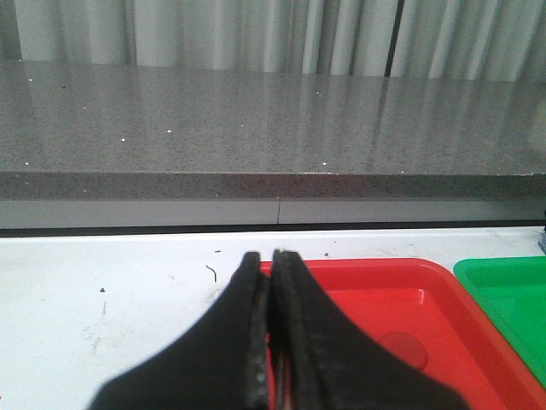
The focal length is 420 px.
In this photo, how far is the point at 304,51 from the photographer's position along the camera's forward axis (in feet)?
3.884

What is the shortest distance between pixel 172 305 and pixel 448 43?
1.103m

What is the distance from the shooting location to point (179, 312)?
461 mm

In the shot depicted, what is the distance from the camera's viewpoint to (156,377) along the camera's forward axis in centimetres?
6.3

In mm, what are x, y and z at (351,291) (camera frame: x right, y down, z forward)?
(94, 127, 505)

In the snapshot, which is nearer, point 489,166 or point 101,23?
point 489,166

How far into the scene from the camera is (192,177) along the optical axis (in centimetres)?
56.0

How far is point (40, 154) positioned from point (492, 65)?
1.270 m

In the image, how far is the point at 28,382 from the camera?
372mm

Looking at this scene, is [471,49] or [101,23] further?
[471,49]

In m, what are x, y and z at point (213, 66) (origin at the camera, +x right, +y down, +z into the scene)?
(-0.167, -0.333, 1.168)

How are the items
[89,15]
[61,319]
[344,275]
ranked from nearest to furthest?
[61,319] → [344,275] → [89,15]

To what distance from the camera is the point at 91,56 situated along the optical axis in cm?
111.6

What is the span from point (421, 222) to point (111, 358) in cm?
47.2

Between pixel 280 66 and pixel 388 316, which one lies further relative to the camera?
pixel 280 66

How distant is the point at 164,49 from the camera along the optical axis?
1.138 metres

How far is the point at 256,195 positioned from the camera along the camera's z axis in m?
0.587

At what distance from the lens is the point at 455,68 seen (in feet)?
4.175

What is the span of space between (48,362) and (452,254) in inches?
20.15

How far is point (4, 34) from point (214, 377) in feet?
4.253

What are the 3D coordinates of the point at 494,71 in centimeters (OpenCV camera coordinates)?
(68.4, -35.5, 130.8)

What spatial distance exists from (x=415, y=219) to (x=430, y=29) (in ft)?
2.567

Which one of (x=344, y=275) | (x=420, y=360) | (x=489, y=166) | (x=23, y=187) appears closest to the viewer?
(x=420, y=360)
